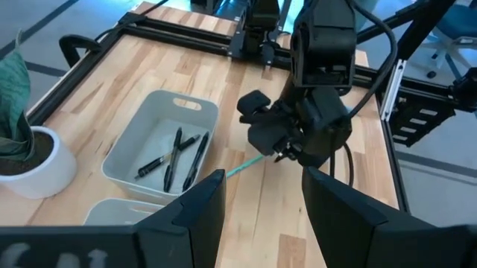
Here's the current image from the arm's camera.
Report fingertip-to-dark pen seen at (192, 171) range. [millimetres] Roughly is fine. 357
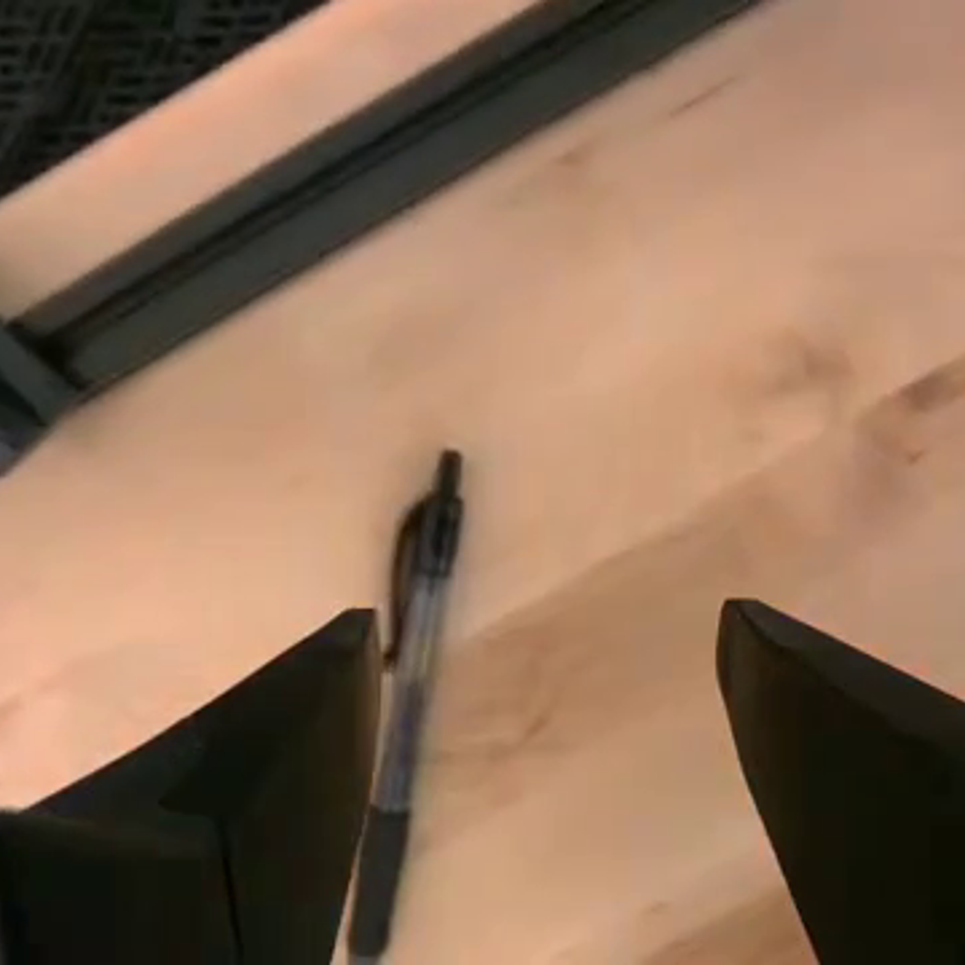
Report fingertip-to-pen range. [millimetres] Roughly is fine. 98
